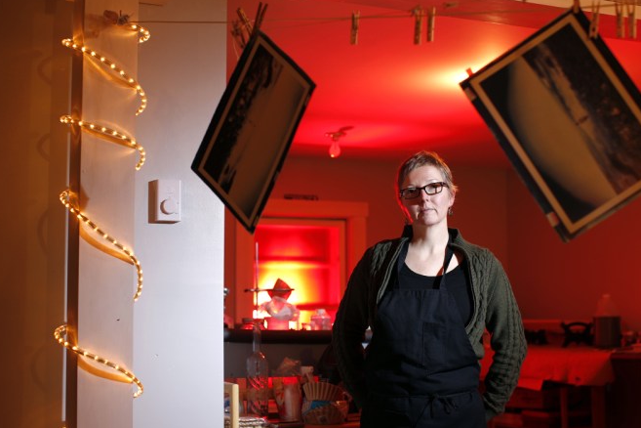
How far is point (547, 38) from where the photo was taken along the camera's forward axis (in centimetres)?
180

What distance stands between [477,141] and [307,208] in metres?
1.48

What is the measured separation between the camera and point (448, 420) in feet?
7.19

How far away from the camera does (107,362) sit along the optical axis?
256 centimetres

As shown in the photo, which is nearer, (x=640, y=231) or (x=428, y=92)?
(x=428, y=92)

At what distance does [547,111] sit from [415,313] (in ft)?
2.24

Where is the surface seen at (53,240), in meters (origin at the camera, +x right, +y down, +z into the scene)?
(-0.88, 0.09, 2.92)

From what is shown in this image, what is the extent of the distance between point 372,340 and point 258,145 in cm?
60

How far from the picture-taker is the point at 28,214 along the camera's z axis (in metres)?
2.90

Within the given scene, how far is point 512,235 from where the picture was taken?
25.9 feet

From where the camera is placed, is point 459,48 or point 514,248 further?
point 514,248

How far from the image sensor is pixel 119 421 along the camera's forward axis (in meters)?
2.59

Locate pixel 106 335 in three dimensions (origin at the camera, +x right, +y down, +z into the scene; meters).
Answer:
(-0.62, 0.35, 2.59)

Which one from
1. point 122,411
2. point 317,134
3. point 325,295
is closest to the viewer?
point 122,411

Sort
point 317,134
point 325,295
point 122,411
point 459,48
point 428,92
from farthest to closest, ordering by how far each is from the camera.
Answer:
point 325,295 → point 317,134 → point 428,92 → point 459,48 → point 122,411

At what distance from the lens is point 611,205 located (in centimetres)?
173

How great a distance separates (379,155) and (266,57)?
17.0 feet

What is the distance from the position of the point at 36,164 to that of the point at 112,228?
47cm

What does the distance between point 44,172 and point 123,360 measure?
0.72 meters

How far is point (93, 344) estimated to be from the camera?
258 centimetres

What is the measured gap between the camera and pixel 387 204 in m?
7.48

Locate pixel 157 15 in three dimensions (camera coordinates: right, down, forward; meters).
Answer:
(-0.55, -0.67, 3.00)

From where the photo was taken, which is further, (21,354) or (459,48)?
(459,48)
